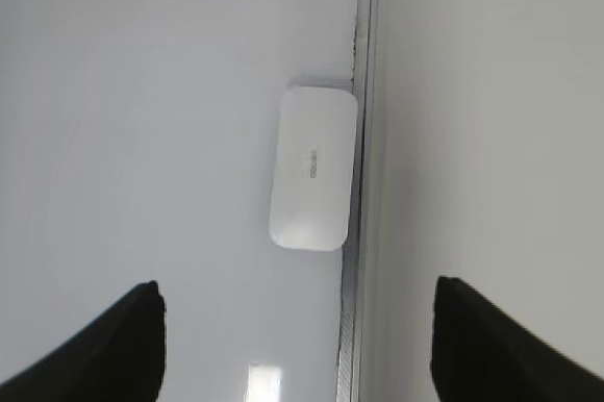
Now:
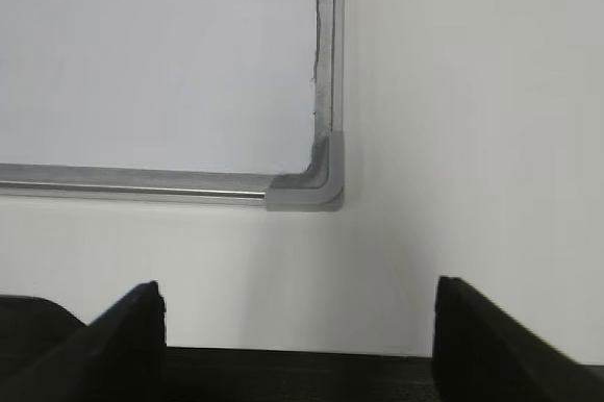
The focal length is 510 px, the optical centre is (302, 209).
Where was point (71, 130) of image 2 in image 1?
out of view
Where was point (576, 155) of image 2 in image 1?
out of view
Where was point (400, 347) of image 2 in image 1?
out of view
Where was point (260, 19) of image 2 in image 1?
[294, 301]
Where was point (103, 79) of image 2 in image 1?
[170, 353]
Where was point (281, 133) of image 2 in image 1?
out of view
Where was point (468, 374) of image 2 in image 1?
on the gripper
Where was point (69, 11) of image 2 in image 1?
hidden
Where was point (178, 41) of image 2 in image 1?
[228, 319]
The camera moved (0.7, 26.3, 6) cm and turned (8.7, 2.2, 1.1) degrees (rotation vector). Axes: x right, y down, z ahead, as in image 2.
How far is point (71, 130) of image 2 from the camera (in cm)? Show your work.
Same point in image 1: out of view, so can't triangulate
Estimated depth ≈ 31.9 cm
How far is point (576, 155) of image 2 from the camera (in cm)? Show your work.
Same point in image 1: out of view, so can't triangulate
Estimated depth ≈ 31.6 cm
